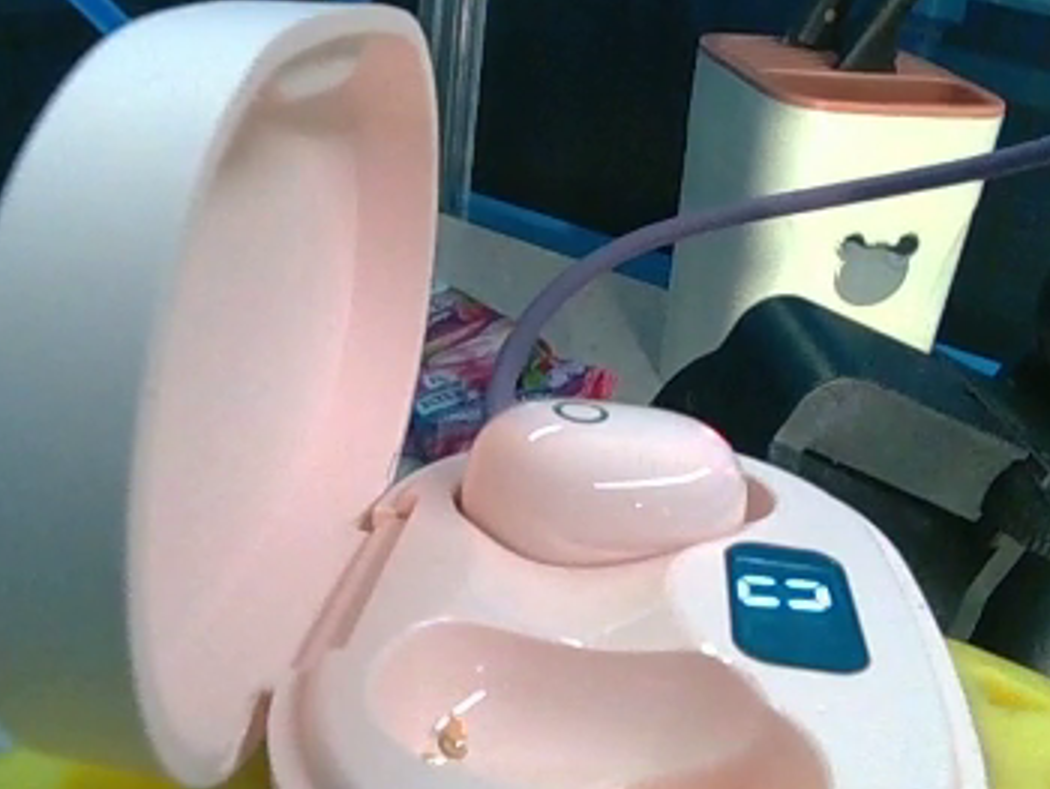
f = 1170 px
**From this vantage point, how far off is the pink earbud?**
About 8.1 cm

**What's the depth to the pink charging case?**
About 6.3 cm

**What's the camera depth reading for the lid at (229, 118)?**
About 5.0 cm

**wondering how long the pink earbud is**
About 2.0 cm

